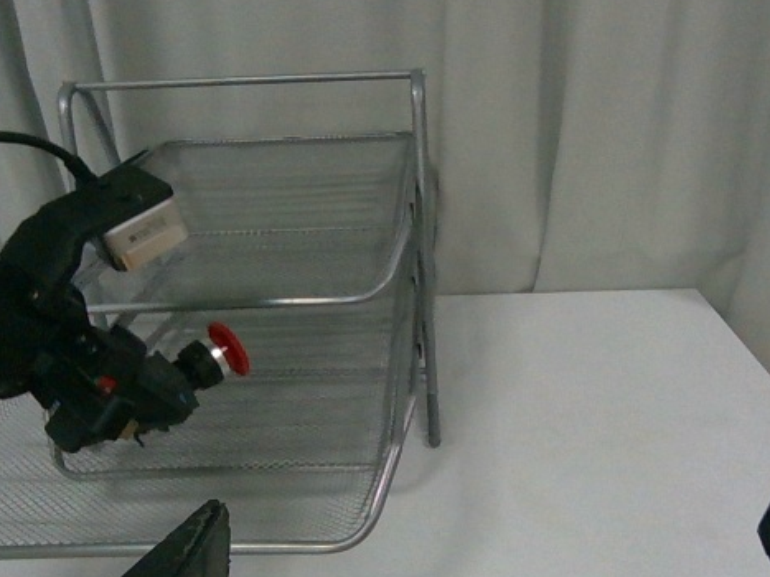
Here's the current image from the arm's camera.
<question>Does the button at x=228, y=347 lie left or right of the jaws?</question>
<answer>left</answer>
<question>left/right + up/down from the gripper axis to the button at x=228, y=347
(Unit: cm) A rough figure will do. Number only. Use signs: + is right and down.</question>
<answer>[-12, 12]</answer>
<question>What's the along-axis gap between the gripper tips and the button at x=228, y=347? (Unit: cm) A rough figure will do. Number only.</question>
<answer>26</answer>
